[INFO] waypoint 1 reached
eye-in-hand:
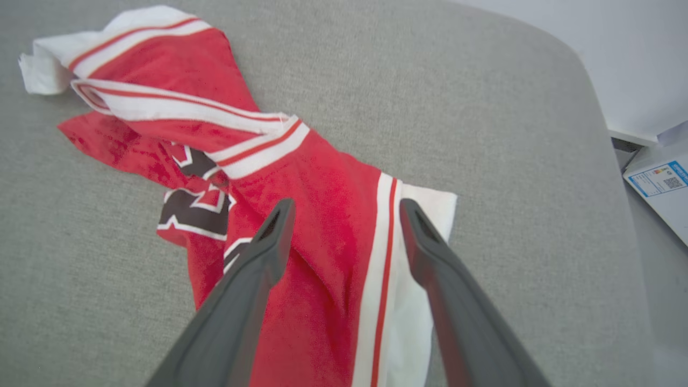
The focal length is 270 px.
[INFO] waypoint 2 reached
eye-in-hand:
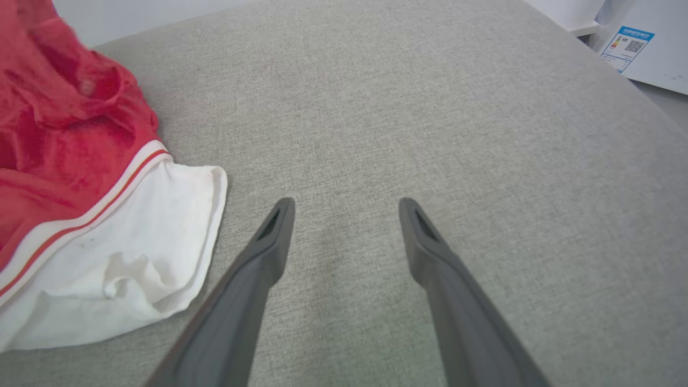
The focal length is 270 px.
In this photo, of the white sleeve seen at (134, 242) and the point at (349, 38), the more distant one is the point at (349, 38).
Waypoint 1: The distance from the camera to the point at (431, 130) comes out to 23 cm.
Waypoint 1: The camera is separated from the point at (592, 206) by 23 cm.
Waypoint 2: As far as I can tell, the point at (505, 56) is 22 cm from the camera.
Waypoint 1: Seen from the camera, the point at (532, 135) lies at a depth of 25 cm.
